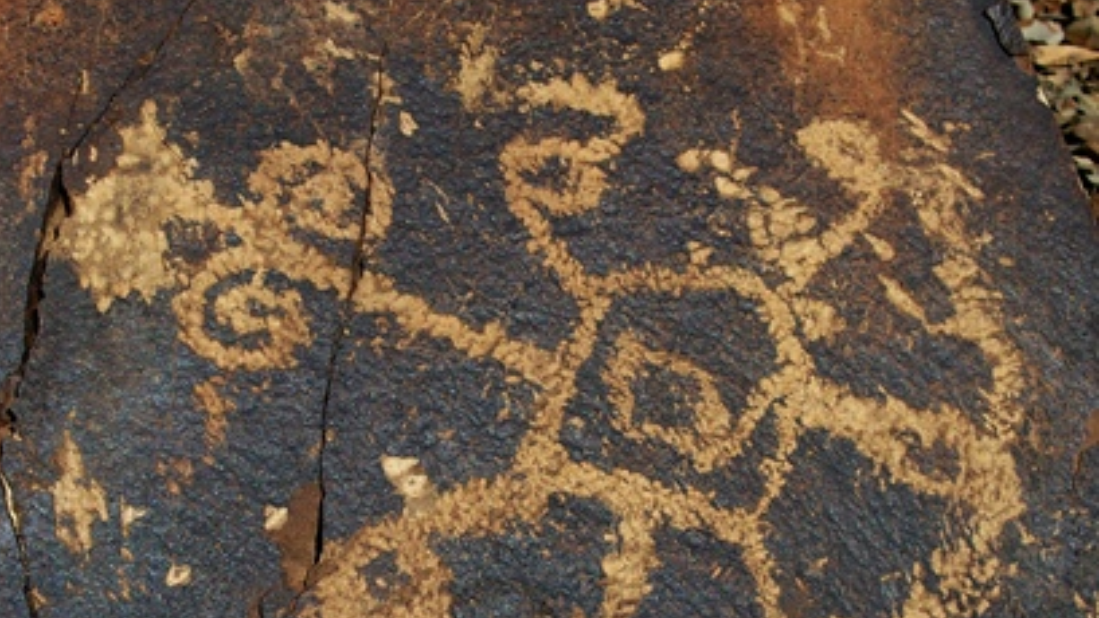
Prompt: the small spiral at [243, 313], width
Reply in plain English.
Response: The true width of the small spiral at [243, 313] is 1.1 in.

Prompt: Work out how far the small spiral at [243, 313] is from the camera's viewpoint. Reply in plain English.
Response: The picture puts the small spiral at [243, 313] at a depth of 17.1 in.

